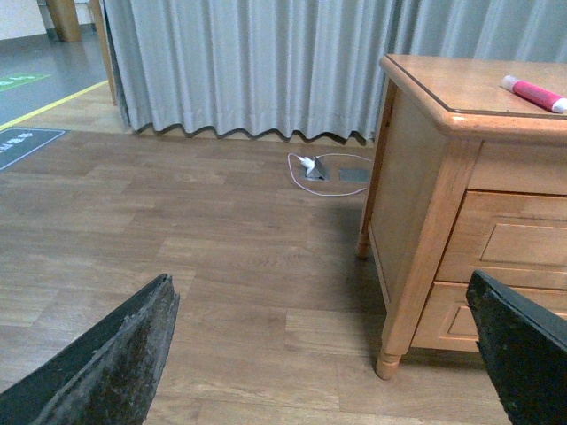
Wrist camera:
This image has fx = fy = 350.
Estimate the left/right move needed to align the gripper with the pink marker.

Right 286 millimeters

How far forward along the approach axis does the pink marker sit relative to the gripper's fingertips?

~328 millimeters

